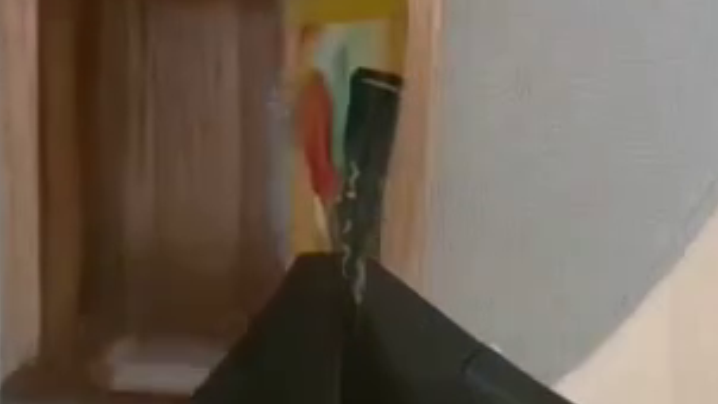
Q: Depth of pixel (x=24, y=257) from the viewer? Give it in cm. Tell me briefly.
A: The distance from the camera to pixel (x=24, y=257) is 13.8cm.
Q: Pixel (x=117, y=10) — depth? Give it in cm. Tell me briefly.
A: Relative to the camera, pixel (x=117, y=10) sits at a depth of 16.3cm.
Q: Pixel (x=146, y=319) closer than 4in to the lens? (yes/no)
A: no
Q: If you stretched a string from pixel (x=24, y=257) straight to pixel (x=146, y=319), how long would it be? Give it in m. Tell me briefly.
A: A straight line from pixel (x=24, y=257) to pixel (x=146, y=319) would be 0.038m long.
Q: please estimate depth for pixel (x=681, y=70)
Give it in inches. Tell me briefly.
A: Pixel (x=681, y=70) is at a depth of 7.4in.
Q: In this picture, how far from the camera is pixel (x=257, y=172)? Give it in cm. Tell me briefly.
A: The distance between the lens and pixel (x=257, y=172) is 17.7cm.
